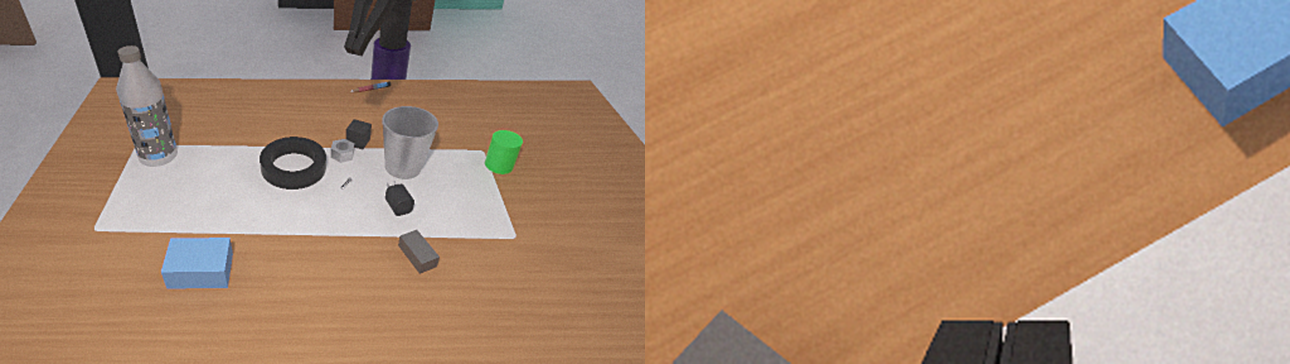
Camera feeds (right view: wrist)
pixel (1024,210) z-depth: 0.441 metres.
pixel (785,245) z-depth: 0.457 metres.
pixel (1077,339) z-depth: 0.403 metres.
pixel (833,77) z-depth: 0.505 metres.
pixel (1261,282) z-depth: 0.399 metres.
